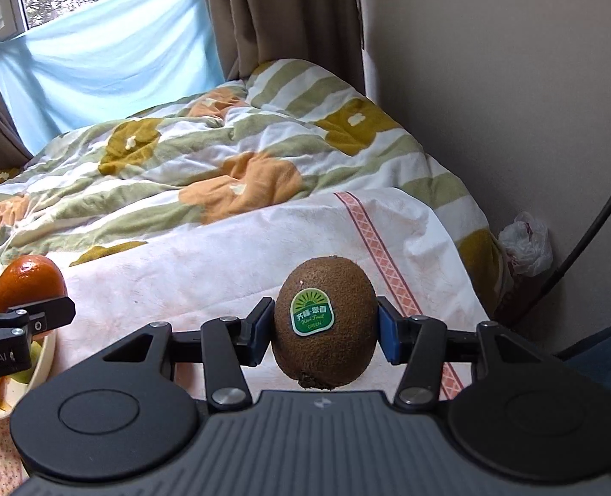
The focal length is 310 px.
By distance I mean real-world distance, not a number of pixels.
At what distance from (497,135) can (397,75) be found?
1.717 ft

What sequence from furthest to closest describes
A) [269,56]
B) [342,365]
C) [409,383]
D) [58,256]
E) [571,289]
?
[269,56], [58,256], [571,289], [342,365], [409,383]

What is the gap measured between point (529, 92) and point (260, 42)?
0.904 m

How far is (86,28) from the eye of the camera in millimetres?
898

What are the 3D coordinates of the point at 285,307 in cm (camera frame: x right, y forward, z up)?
(-0.8, 12.3, -2.3)

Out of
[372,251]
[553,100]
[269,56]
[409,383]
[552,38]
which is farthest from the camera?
[269,56]

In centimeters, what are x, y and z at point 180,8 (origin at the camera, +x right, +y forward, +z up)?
(-56.2, 100.6, 102.0)

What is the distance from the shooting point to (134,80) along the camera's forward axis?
116.5cm

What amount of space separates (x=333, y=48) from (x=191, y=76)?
0.662 m

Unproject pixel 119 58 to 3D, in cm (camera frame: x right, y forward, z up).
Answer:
(-86.1, 107.1, 83.6)

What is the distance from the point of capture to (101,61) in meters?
1.040

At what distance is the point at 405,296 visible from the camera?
0.930ft

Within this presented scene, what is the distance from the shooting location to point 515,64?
19.91 inches

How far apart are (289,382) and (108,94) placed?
1533mm

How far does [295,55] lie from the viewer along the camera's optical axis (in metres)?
1.074

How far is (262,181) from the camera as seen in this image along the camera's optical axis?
0.683m

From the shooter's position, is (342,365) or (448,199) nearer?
(342,365)

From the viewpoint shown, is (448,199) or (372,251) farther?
(448,199)

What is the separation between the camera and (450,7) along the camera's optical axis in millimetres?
605

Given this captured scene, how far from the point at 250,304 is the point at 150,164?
26.32 inches

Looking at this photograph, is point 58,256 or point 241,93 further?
point 241,93

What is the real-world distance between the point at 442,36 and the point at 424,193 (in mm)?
531

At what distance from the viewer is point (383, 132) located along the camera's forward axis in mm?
711
